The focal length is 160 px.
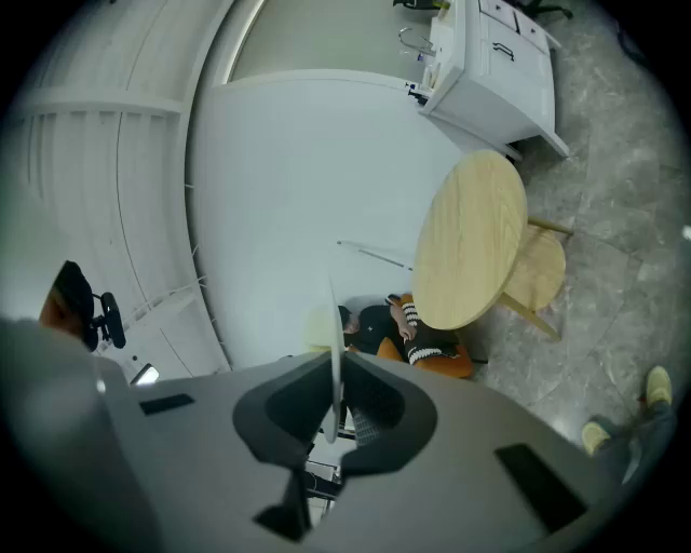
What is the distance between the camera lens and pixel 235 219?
1.182 metres

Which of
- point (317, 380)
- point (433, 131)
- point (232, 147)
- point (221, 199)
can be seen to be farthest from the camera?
point (221, 199)

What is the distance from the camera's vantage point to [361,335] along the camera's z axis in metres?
1.203

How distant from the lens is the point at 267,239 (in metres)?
1.213

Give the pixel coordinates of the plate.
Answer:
(336, 324)

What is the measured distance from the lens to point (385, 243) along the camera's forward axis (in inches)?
42.84

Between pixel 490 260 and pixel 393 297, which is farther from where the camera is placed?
pixel 393 297

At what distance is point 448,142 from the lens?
2.400 ft

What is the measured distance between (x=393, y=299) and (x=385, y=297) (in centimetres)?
7.6

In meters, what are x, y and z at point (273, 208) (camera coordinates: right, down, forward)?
(-0.523, -0.482, 1.101)

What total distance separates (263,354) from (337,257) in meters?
1.731

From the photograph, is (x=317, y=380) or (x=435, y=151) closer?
(x=317, y=380)

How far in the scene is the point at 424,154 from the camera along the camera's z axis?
2.625ft

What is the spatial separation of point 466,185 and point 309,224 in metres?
0.957

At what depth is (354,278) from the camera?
1.234 m

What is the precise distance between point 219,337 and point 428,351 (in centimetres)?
269.0

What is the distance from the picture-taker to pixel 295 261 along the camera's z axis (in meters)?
1.259

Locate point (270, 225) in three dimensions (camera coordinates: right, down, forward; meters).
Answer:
(-0.568, -0.377, 1.159)
